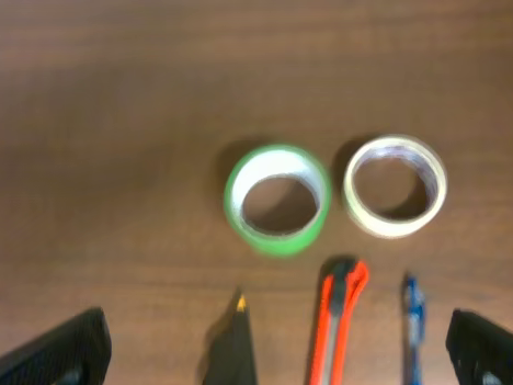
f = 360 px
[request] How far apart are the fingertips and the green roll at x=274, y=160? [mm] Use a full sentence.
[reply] The separation between the fingertips and the green roll at x=274, y=160 measures 245 mm.
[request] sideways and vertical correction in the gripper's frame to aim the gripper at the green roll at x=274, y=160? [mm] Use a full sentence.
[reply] The alignment correction needed for the green roll at x=274, y=160 in the gripper frame is 8 mm to the left and 36 mm down.
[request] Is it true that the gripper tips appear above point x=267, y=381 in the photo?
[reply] Yep.
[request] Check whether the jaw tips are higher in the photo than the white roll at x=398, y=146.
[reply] Nope.
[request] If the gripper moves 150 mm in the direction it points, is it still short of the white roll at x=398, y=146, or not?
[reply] yep
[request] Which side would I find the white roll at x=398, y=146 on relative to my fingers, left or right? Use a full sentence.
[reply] The lateral correction needed for the white roll at x=398, y=146 is to the right.
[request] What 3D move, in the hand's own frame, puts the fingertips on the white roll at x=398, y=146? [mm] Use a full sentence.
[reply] The TCP reaches the white roll at x=398, y=146 after a tool-frame translation of 111 mm to the right, 28 mm down and 264 mm forward.
